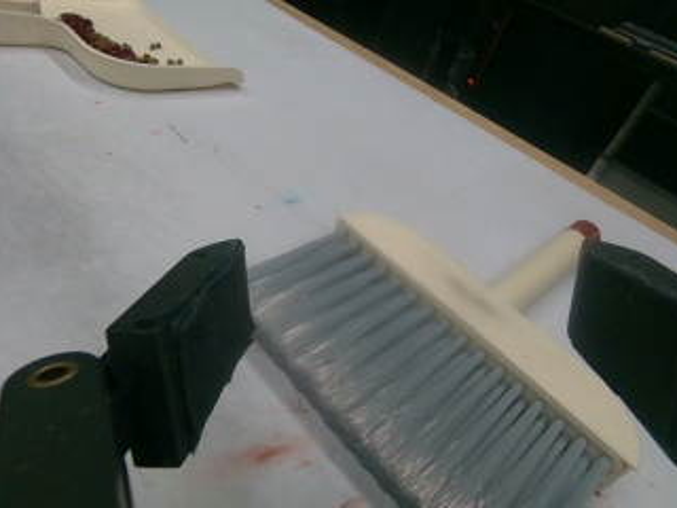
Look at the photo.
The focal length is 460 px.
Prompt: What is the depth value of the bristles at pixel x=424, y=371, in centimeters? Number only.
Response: 17.5

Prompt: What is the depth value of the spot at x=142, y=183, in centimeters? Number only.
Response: 24.6

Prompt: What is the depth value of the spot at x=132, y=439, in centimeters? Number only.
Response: 6.9

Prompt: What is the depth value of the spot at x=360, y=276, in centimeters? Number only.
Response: 20.7

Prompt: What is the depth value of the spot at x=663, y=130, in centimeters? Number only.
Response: 135.7

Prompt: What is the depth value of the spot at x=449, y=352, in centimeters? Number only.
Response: 18.4

